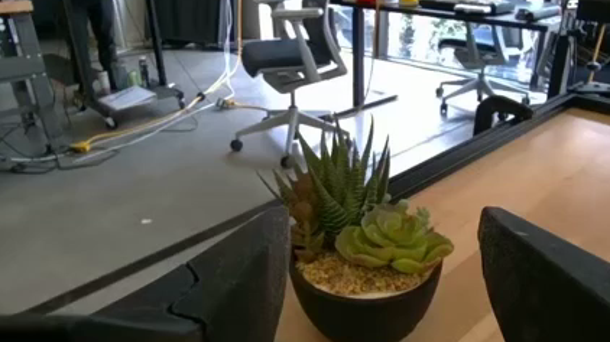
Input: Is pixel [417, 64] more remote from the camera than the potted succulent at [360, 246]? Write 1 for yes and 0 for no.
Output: 1
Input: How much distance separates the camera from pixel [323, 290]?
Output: 0.29 m.
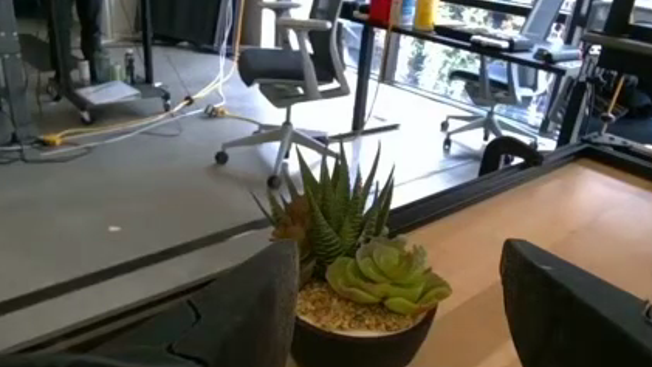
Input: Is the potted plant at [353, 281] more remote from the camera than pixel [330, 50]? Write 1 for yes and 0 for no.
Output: 0
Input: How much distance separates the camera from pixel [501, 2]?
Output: 3.44 m.
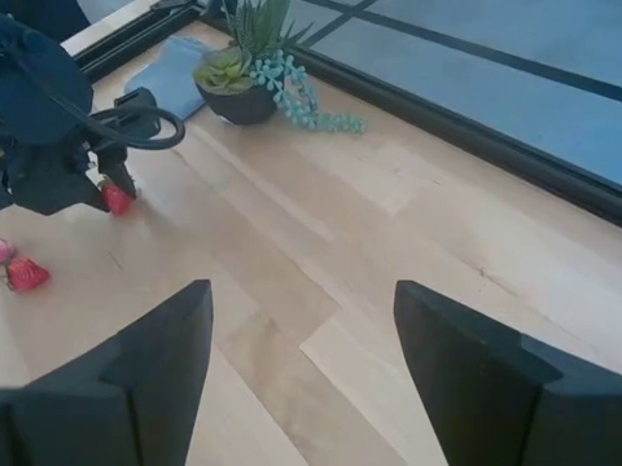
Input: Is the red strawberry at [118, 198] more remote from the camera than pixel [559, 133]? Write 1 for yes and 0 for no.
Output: 0
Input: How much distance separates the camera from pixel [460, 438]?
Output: 0.08 m.
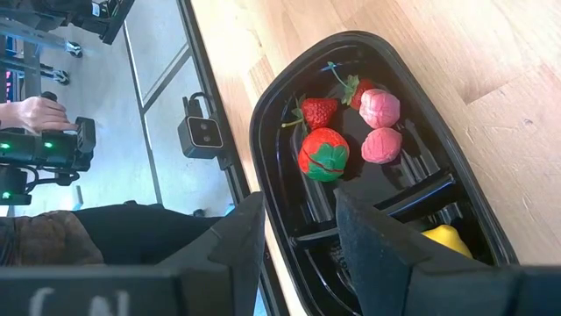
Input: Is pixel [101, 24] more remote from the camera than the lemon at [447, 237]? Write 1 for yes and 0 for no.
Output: 1
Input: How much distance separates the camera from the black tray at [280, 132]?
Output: 0.29 m.
